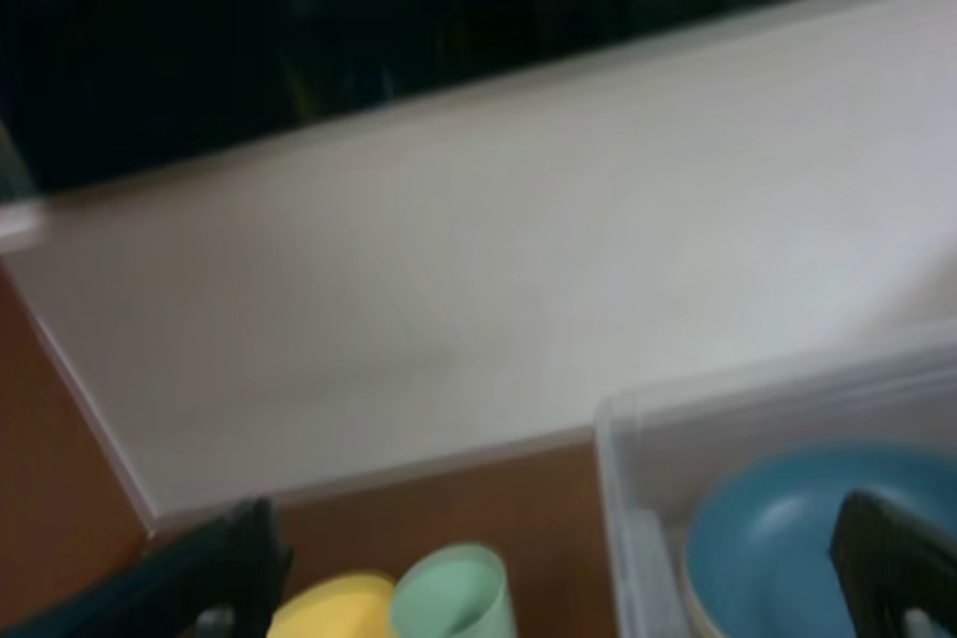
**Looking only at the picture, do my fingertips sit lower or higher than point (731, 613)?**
higher

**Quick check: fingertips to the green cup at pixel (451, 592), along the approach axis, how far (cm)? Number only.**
20.2

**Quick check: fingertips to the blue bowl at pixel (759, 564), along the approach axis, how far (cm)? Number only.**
20.4

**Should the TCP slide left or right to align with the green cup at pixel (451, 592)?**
left

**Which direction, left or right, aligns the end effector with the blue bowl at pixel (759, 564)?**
right

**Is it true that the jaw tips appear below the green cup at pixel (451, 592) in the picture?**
no

